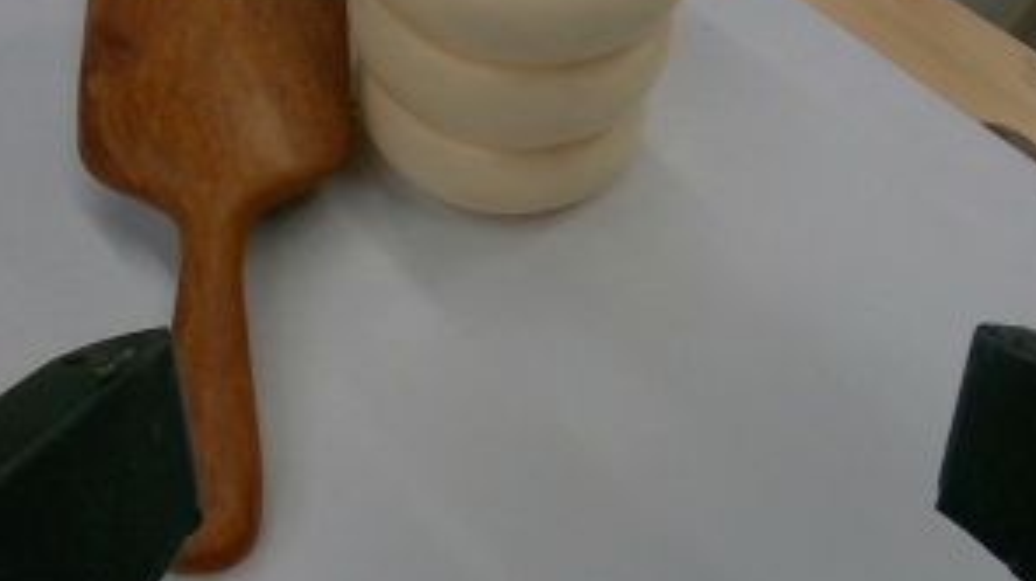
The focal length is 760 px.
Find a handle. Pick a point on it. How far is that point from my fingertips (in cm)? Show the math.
Where the fingertips would meet: at (573, 411), depth ≈ 11.2 cm
Handle: at (211, 344), depth ≈ 20.9 cm
Forward = object depth - fingertip depth = 20.9 - 11.2 = 9.7 cm
Right of the fingertips ≈ -9.2 cm
Down from the fingertips ≈ -1.3 cm
Total distance = √(forward² + right² + down²) = √(9.7² + (-9.2)² + (-1.3)²) = 13.4 cm
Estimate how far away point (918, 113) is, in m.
0.322
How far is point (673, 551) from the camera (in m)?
0.221
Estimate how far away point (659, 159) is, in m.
0.292
